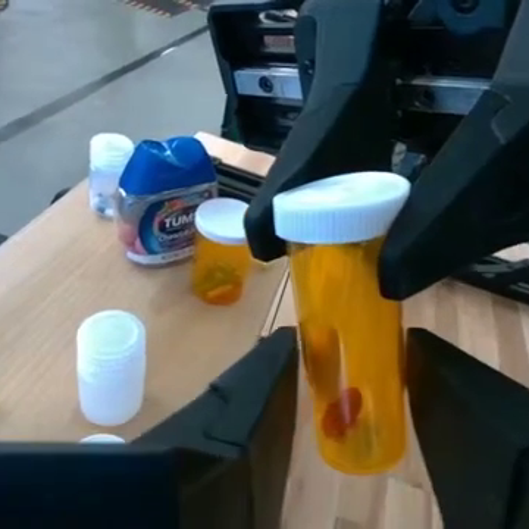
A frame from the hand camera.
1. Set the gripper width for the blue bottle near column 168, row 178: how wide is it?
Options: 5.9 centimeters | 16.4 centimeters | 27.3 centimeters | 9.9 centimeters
5.9 centimeters
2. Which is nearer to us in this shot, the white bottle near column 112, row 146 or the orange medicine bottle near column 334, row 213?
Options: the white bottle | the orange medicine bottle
the orange medicine bottle
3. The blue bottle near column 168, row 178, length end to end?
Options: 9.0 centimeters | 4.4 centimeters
9.0 centimeters
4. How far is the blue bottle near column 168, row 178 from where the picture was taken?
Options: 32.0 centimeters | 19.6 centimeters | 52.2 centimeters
32.0 centimeters
